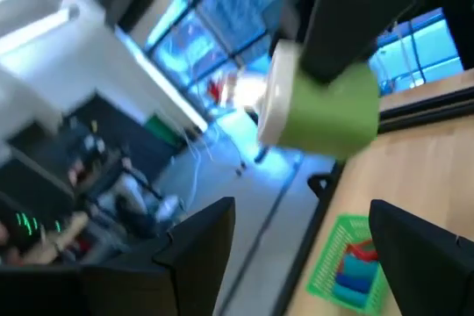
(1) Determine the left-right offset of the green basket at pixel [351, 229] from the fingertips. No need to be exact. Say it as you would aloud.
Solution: Right: thirteen centimetres.
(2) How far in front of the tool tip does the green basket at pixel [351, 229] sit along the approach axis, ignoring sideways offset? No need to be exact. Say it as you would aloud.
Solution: Thirty-five centimetres.
